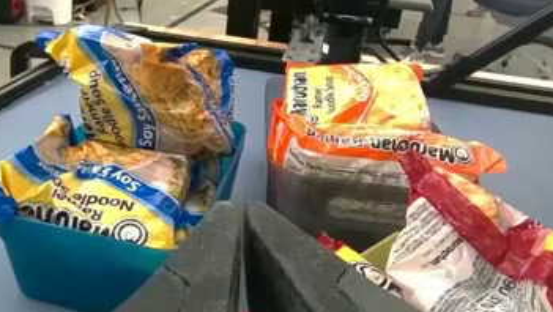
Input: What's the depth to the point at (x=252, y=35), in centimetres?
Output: The z-distance from the camera to the point at (x=252, y=35) is 118.6 centimetres.
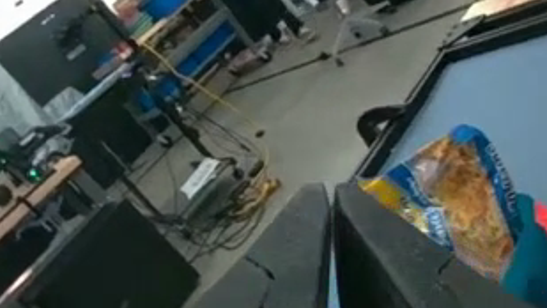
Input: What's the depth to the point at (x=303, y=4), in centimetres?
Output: The z-distance from the camera to the point at (x=303, y=4) is 391.4 centimetres.
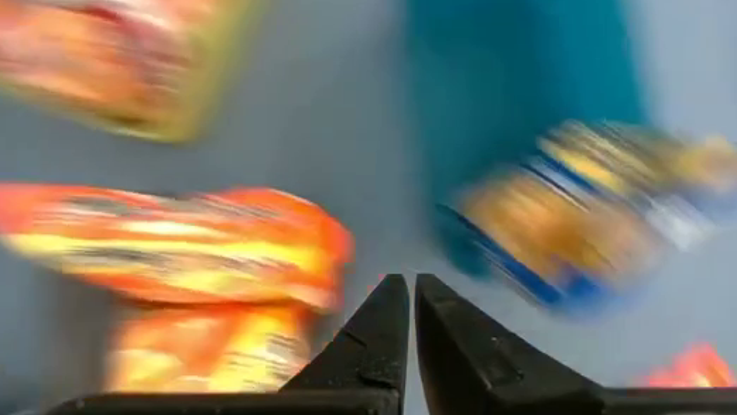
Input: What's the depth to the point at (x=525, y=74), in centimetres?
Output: The z-distance from the camera to the point at (x=525, y=74) is 31.1 centimetres.
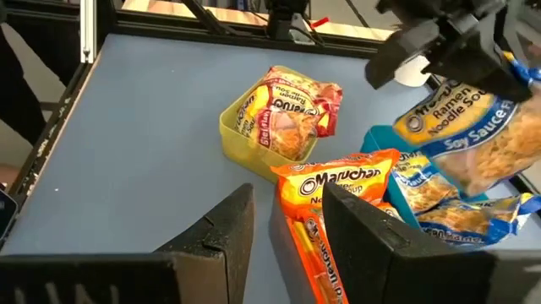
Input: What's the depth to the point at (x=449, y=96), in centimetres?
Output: The z-distance from the camera to the point at (x=449, y=96) is 26.2 centimetres.
